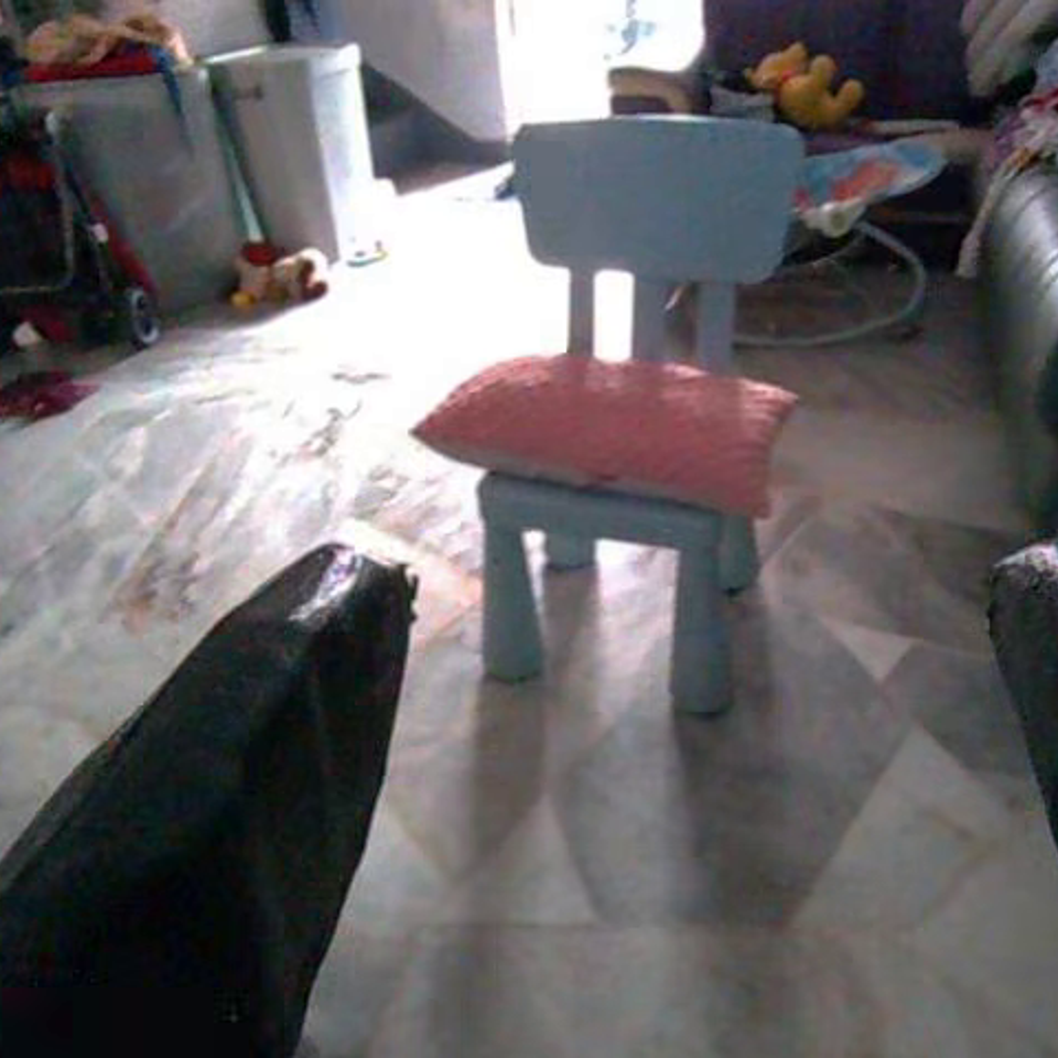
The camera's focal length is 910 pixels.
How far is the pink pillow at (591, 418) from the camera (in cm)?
99.5
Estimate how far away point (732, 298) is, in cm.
103.5
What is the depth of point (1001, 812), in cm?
91.9
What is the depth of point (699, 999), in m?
0.79
